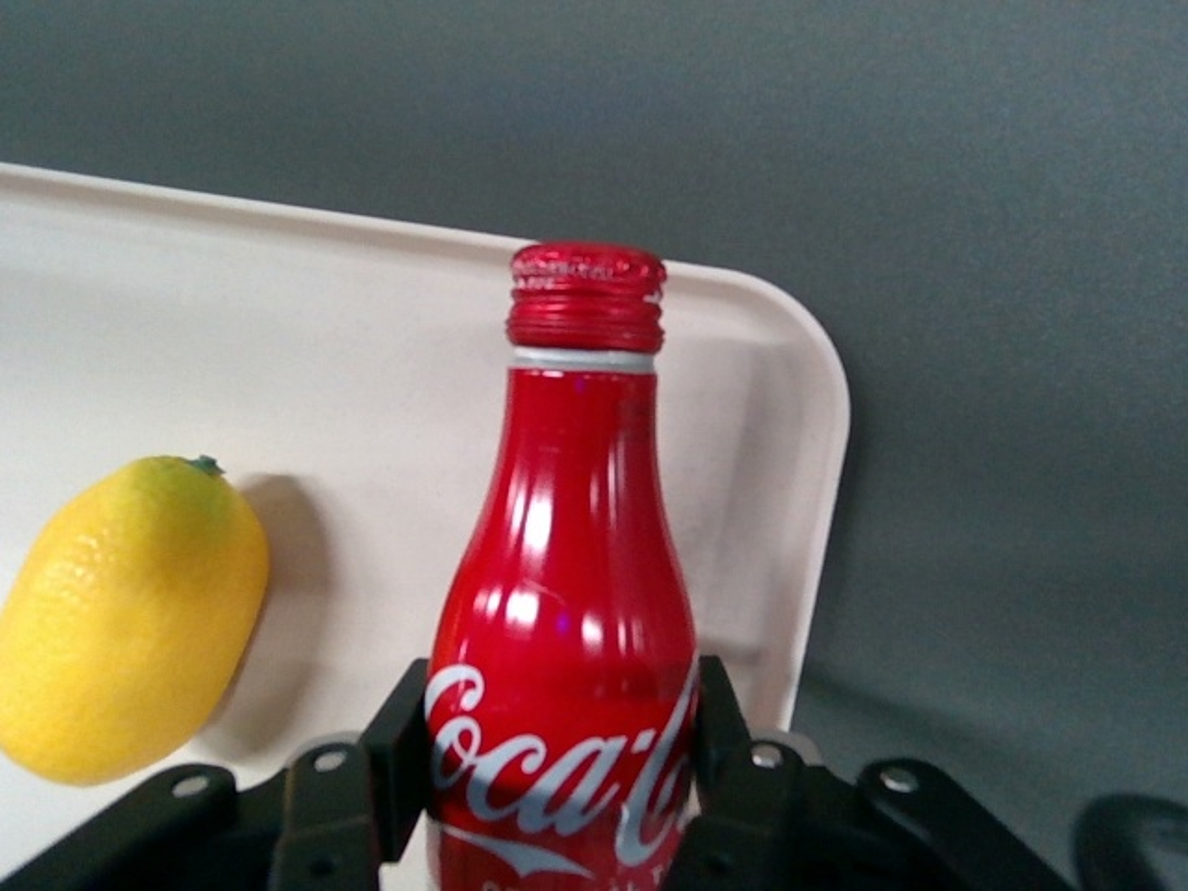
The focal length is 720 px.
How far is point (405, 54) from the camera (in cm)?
20.1
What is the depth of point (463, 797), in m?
0.113
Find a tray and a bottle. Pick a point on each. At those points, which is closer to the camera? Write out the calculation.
Tray: at (320, 351), depth ≈ 20.3 cm
Bottle: at (563, 663), depth ≈ 10.8 cm
Depths: 10.8 < 20.3
Closer: bottle
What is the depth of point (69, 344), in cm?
21.6
